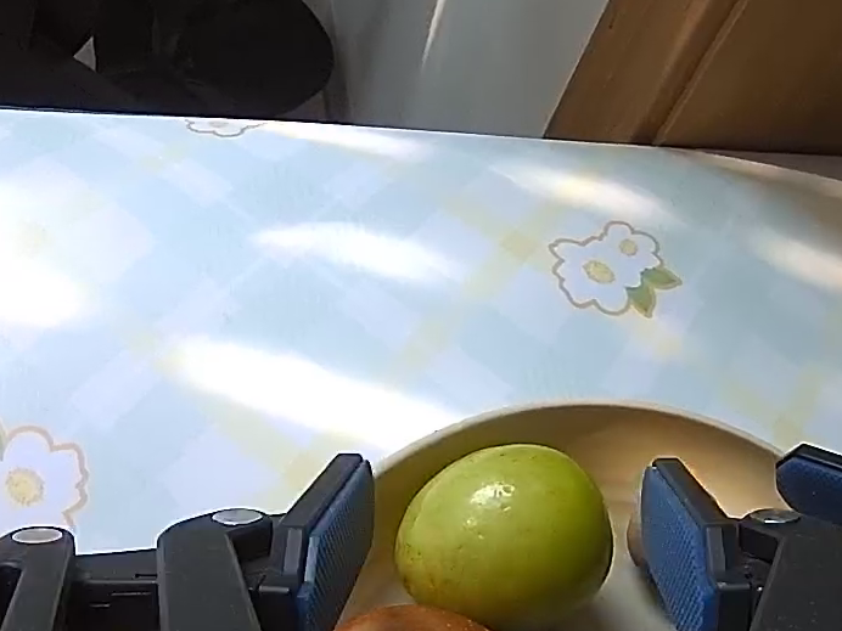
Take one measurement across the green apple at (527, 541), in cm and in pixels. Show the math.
Physical size ~ 4.6 cm
Endpoints: (414, 498), (607, 571)
Apparent size = sqrt((607 - 414)**2 + (571 - 498)**2) = 206 px
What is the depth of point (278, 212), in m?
0.276
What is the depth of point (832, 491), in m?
0.199
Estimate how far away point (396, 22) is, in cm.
75.8
